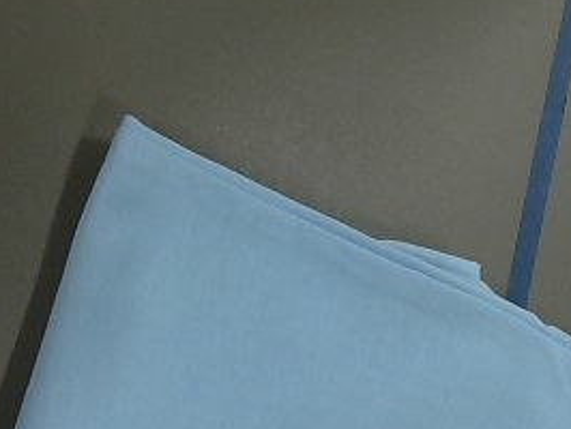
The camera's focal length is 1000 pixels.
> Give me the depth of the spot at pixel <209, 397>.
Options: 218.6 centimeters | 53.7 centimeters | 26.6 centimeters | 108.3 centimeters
26.6 centimeters
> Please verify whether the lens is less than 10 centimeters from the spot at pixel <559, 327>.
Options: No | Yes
No
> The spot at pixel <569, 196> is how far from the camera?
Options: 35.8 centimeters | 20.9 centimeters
35.8 centimeters
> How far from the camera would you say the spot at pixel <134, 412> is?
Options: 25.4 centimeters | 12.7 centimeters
25.4 centimeters
